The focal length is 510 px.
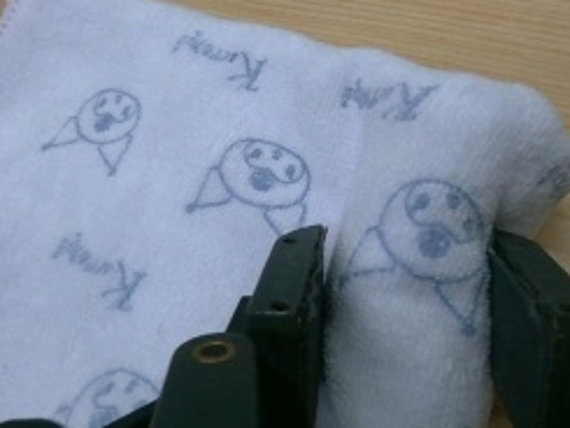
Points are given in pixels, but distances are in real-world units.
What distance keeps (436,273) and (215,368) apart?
1.41 inches

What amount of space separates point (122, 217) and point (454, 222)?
0.255 ft

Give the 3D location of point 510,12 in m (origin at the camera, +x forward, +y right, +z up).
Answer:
(0.149, 0.069, 0.062)

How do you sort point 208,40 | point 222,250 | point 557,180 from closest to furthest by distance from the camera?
point 557,180 → point 222,250 → point 208,40

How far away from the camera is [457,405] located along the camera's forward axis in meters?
0.073

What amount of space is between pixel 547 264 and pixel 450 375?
0.076 ft

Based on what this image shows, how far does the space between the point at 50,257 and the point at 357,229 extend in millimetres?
77

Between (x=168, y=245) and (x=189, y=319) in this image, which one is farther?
(x=168, y=245)

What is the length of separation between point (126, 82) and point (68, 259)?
0.050 metres

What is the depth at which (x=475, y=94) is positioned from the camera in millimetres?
94

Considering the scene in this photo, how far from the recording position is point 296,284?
7.5cm

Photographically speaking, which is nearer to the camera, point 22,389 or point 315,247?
point 315,247

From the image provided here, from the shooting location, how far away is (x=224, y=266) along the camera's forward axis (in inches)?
3.78

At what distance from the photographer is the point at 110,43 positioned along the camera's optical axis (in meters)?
0.150

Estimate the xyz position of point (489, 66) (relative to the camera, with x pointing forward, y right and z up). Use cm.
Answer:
(14.1, 5.9, 4.3)

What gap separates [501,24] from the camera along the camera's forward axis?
5.81 inches

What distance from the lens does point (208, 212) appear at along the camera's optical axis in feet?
0.379

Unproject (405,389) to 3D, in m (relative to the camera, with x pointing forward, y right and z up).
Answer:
(0.085, 0.021, -0.031)

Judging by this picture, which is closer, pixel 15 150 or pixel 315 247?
pixel 315 247

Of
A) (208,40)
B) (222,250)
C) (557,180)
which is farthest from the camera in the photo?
(208,40)

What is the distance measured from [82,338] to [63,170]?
47mm

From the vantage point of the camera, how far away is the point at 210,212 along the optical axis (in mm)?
115

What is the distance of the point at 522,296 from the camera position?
0.223 ft
